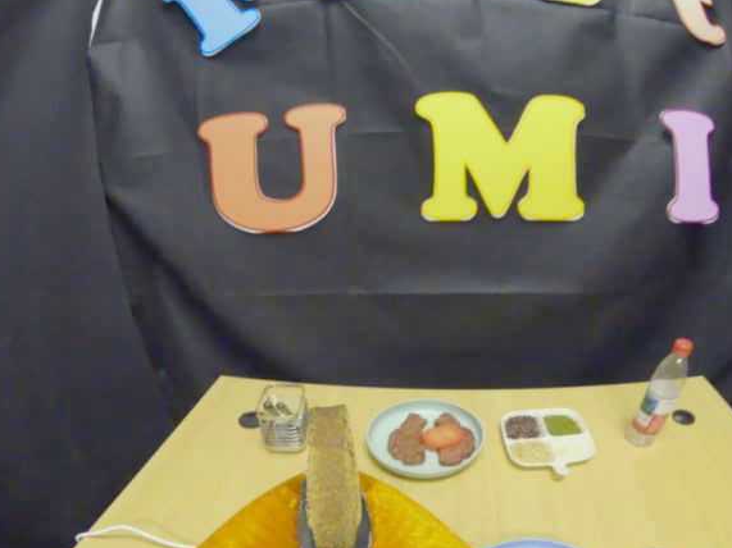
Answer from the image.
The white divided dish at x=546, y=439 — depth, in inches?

roughly 24.2 in

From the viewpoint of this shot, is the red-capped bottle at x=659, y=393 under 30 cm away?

no

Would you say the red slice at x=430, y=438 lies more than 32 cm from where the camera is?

yes

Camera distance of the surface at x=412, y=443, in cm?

roughly 62.7 cm

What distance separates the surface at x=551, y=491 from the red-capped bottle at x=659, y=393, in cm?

roughly 26.1 cm

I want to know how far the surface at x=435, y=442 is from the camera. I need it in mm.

roughly 623 mm

